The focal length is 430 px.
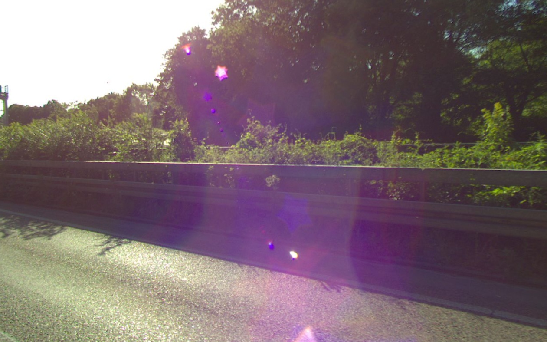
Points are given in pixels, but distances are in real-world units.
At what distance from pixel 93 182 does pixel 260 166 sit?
15.7ft

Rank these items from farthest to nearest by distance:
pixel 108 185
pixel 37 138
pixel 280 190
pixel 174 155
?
pixel 37 138 > pixel 174 155 > pixel 108 185 > pixel 280 190

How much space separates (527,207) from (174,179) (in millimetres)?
6453

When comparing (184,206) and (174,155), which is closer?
(184,206)

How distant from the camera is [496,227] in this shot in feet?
17.1

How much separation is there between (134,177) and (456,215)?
24.7ft

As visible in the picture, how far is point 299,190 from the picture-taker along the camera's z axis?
7.55 m

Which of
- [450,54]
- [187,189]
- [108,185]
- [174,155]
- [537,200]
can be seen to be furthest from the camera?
[450,54]

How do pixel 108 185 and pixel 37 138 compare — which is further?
pixel 37 138

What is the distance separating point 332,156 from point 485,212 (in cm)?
315

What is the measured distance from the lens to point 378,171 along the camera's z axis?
6175 mm

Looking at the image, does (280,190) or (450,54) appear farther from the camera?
(450,54)

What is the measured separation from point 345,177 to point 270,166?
1711mm

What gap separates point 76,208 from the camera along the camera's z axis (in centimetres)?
1021

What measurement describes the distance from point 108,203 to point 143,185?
1674 mm

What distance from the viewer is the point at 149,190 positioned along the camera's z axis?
8.80 m

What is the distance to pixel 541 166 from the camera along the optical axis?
5563mm

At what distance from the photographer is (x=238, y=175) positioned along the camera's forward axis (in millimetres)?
7661

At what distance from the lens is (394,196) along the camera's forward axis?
6539mm

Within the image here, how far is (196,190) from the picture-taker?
7945mm

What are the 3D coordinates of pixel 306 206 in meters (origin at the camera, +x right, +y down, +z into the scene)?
(0.48, 0.52, 6.67)

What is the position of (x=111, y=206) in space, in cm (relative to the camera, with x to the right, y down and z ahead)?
(-385, 83, 1002)

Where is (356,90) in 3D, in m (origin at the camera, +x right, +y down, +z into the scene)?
(5.62, -5.39, 30.23)
